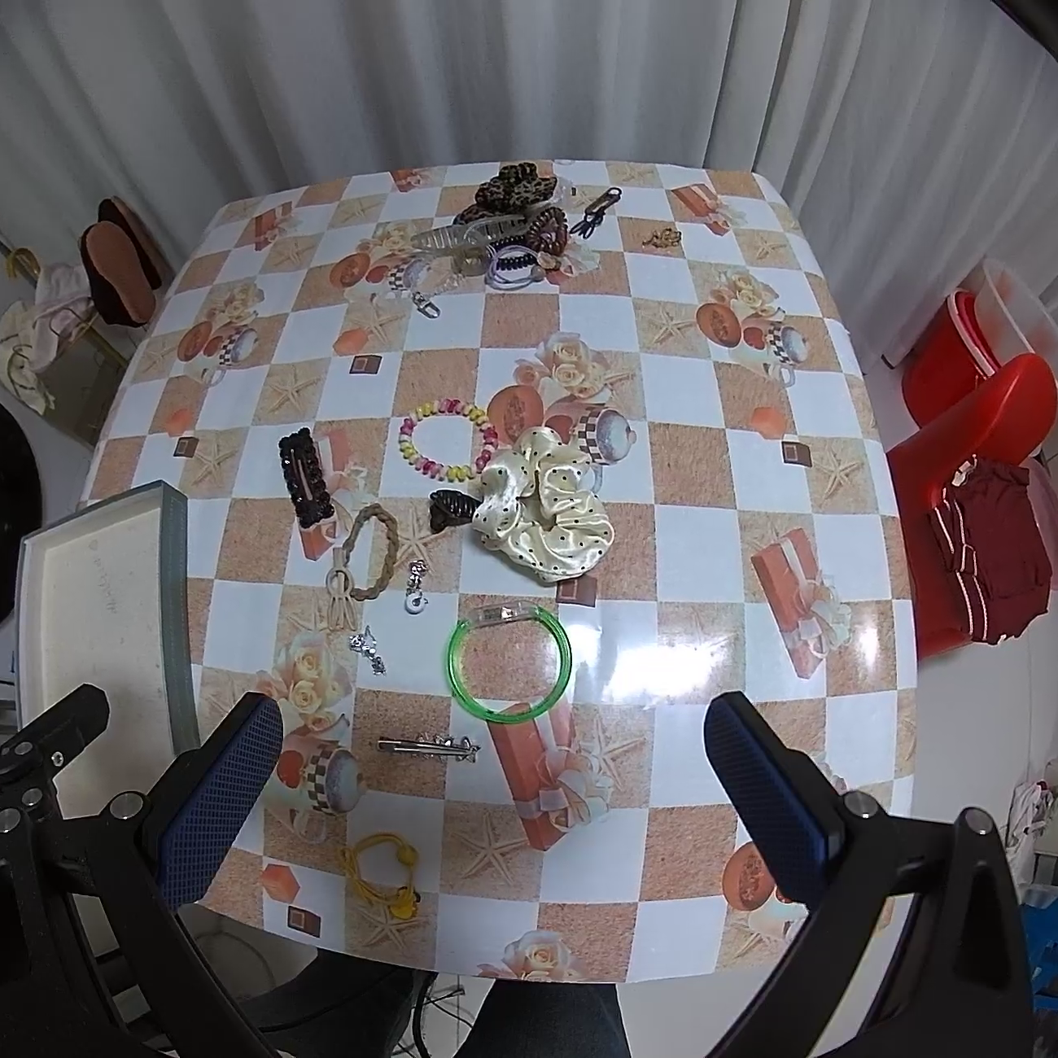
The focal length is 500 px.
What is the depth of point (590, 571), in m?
0.320
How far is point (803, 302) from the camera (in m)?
0.364
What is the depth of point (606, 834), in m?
0.270
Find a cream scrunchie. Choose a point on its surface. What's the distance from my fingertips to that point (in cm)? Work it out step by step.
Where the fingertips would meet: pixel (495, 692), depth ≈ 12.9 cm
Cream scrunchie: pixel (538, 516), depth ≈ 31.9 cm
Forward = object depth − fingertip depth = 31.9 − 12.9 = 19.0 cm
Right of the fingertips ≈ 2.9 cm
Down from the fingertips ≈ -6.1 cm
Total distance = √(forward² + right² + down²) = √(19.0² + 2.9² + (-6.1)²) = 20.2 cm
